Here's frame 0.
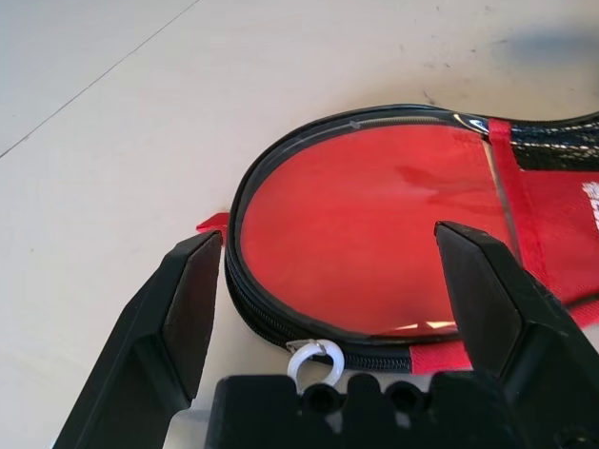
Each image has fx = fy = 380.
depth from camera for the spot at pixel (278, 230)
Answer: About 22.2 cm.
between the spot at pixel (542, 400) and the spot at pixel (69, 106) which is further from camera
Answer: The spot at pixel (69, 106).
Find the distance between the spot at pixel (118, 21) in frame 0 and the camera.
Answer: About 53.6 cm.
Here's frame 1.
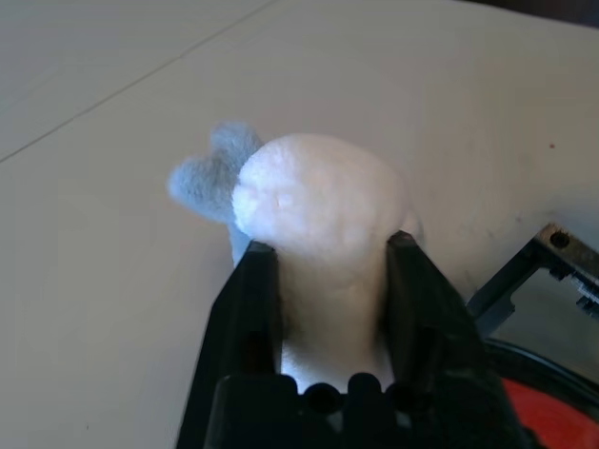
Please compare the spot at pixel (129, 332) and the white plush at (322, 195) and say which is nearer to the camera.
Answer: The white plush at (322, 195).
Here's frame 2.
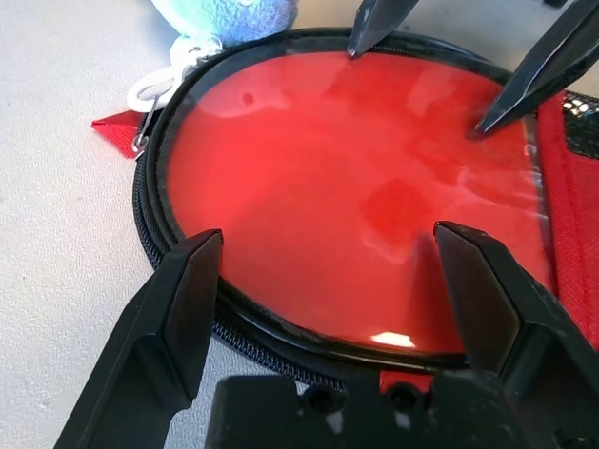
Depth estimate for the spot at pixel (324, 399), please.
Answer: About 6.3 cm.
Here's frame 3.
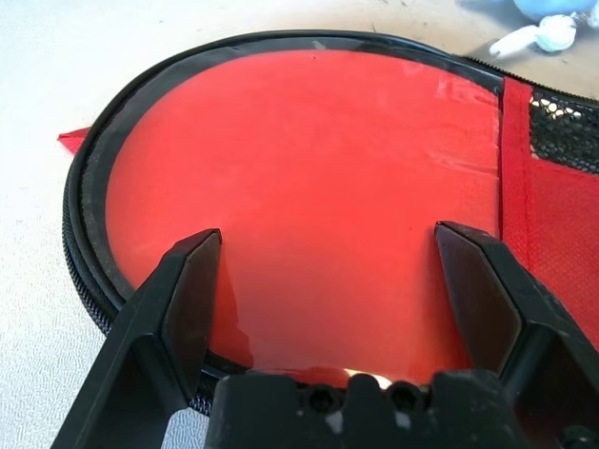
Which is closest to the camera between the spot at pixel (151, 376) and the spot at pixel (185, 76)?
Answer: The spot at pixel (151, 376).
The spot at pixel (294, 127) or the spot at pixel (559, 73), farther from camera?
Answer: The spot at pixel (559, 73).
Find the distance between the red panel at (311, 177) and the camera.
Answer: About 15.0 cm.
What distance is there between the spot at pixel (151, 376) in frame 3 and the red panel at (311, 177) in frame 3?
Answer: About 9.4 cm.
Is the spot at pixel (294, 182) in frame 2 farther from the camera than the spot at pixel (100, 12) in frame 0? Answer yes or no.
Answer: No.
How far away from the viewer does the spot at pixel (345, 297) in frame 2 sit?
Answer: About 12.5 cm.
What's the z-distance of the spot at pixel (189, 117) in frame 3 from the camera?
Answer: About 16.7 cm.
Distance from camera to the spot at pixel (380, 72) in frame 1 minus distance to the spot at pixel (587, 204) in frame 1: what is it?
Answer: About 11.0 cm.
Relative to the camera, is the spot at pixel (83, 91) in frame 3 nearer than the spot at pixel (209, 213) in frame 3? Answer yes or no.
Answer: No.
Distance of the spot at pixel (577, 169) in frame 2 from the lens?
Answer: About 15.7 cm.
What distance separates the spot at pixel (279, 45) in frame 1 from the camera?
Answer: About 42.4 cm.
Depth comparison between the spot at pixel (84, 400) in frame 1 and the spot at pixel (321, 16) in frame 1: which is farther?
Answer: The spot at pixel (321, 16) in frame 1.
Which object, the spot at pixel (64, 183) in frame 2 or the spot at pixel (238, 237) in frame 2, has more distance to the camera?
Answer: The spot at pixel (64, 183) in frame 2.
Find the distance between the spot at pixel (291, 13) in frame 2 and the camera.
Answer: About 20.1 cm.
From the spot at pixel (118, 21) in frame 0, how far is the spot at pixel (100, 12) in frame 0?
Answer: About 6.3 cm.
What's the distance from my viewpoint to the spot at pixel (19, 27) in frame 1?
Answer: About 43.5 cm.
